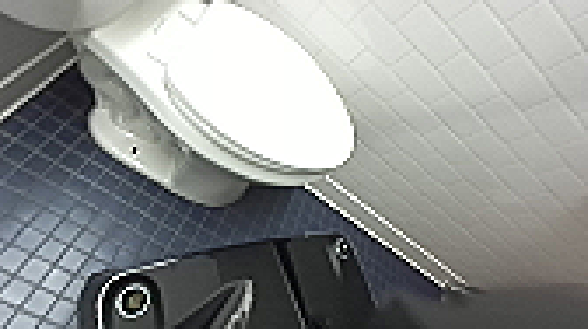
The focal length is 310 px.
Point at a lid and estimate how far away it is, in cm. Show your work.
Position in the image: (253, 89)
Opposite edges: (186, 39), (345, 158)
Apparent span = √((345 - 186)² + (158 - 39)²) = 199 px
True span ≈ 42.2 cm
Depth = focal length × true span / apparent span = 310 × 42.2 / 199 = 65.7 cm
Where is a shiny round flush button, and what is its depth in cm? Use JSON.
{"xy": [134, 299], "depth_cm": 57.5}
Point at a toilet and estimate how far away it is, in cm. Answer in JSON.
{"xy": [218, 117], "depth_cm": 57.8}
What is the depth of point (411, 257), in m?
1.481
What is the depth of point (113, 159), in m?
0.927
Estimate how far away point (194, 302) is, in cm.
60.4
